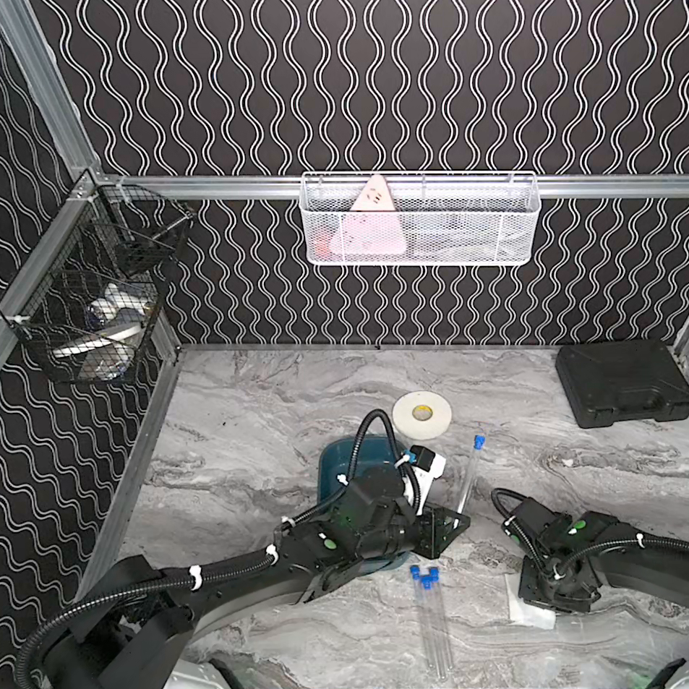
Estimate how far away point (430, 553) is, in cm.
71.4
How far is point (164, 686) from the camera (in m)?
0.460
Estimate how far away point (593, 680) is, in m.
0.804
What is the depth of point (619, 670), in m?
0.813
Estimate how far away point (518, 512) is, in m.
0.732
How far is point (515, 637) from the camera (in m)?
0.844
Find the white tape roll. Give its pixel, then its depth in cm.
(422, 415), 110.9 cm
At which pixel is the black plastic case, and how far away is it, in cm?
(608, 382), 109.8 cm
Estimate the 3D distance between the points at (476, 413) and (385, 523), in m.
0.496
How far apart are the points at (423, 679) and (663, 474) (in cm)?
58.5
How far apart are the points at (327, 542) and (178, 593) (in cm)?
20.4
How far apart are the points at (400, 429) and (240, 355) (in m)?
0.426
